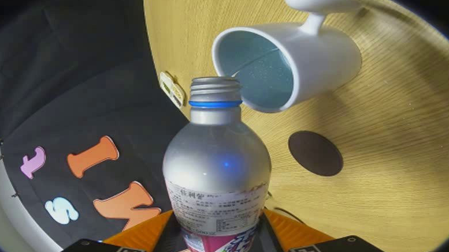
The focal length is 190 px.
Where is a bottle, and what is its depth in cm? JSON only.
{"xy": [216, 157], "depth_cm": 8.9}
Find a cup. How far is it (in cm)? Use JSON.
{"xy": [290, 60], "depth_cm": 7.2}
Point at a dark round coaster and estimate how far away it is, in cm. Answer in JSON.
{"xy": [314, 151], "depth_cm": 20.7}
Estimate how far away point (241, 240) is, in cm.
11.3
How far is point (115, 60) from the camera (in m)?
0.69
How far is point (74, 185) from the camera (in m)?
0.64
